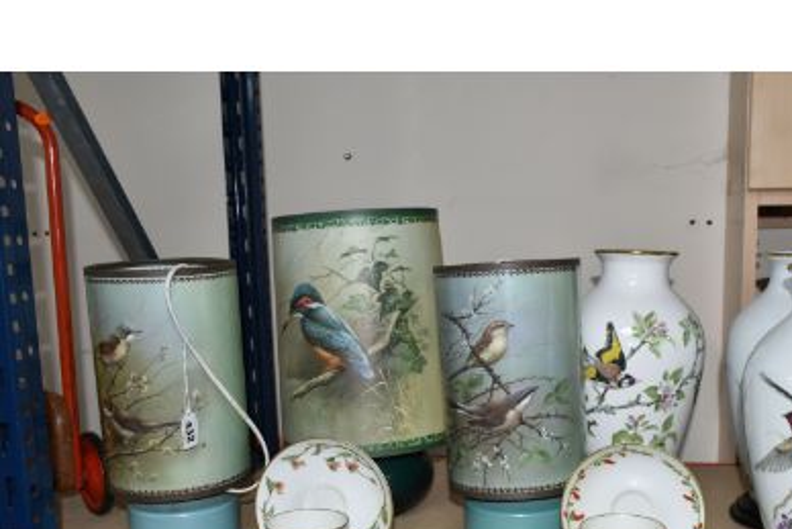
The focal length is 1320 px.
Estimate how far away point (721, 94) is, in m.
1.738
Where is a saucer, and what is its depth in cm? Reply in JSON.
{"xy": [639, 497], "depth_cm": 133.0}
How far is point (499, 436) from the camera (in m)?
1.315
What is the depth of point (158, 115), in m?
1.857
